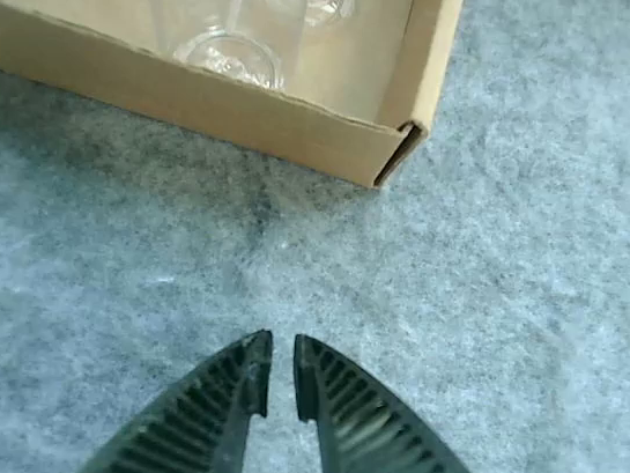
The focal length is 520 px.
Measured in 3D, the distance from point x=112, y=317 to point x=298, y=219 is 2.4 inches.
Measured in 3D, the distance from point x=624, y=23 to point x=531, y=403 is 6.3 inches.
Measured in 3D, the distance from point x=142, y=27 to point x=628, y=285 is 7.1 inches.
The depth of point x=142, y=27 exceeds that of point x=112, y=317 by 1.1 inches.
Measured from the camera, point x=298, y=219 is 6.3 inches away.
